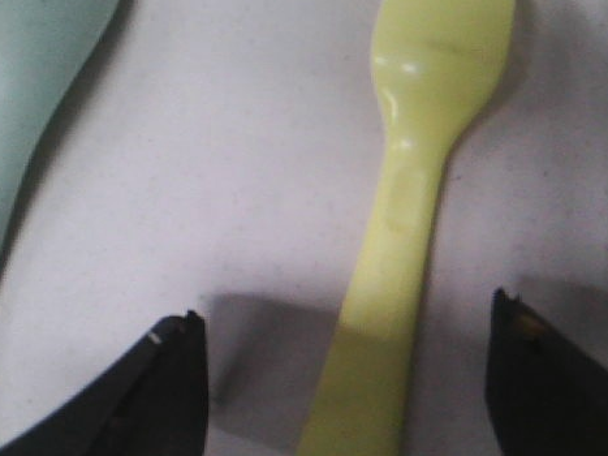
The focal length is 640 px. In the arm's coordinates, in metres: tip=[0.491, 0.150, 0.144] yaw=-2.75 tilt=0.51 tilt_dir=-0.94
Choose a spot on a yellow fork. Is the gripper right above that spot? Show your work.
Yellow fork: at (444, 22)
Spot straight below the gripper: (352, 353)
Offset right in the image ≈ 0.020 m
Offset up in the image ≈ 0.062 m
Image right, in the arm's axes = (cos(yaw), sin(yaw)) = (cos(-2.75), sin(-2.75)) = (-0.924, -0.382)
Image up, in the arm's axes = (-sin(yaw), cos(yaw)) = (0.382, -0.924)
Move = offset right × image right + offset up × image up = 0.020 × (-0.924, -0.382) + 0.062 × (0.382, -0.924) = (0.005, -0.065) m
Target = tip + move = (0.491, 0.150) + (0.005, -0.065) = (0.496, 0.085) m
Distance to move = √(0.005² + (-0.065)²) = 0.065 m
Lined up (within 0.02 m)? 0.065 ≥ 0.02, so no
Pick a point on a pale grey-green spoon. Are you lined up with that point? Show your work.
Pale grey-green spoon: at (30, 8)
Spot straight below the gripper: (352, 353)
Offset right in the image ≈ -0.061 m
Offset up in the image ≈ 0.068 m
Image right, in the arm's axes = (cos(yaw), sin(yaw)) = (cos(-2.75), sin(-2.75)) = (-0.924, -0.382)
Image up, in the arm's axes = (-sin(yaw), cos(yaw)) = (0.382, -0.924)
Move = offset right × image right + offset up × image up = -0.061 × (-0.924, -0.382) + 0.068 × (0.382, -0.924) = (0.082, -0.040) m
Target = tip + move = (0.491, 0.150) + (0.082, -0.040) = (0.573, 0.110) m
Distance to move = √(0.082² + (-0.040)²) = 0.091 m
Lined up (within 0.02 m)? 0.091 ≥ 0.02, so no
